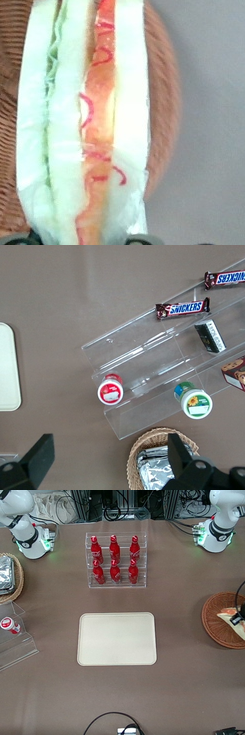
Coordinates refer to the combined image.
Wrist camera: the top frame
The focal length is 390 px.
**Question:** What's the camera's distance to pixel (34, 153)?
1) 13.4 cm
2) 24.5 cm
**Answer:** 1

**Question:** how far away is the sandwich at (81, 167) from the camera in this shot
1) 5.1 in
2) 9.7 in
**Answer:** 1

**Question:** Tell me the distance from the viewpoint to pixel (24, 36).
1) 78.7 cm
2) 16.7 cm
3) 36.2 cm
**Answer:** 3

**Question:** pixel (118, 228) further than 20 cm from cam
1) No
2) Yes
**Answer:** 1

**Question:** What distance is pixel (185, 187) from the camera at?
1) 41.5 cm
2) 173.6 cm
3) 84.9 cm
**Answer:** 1

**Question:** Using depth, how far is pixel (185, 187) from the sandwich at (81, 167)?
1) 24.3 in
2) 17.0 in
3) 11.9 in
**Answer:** 3

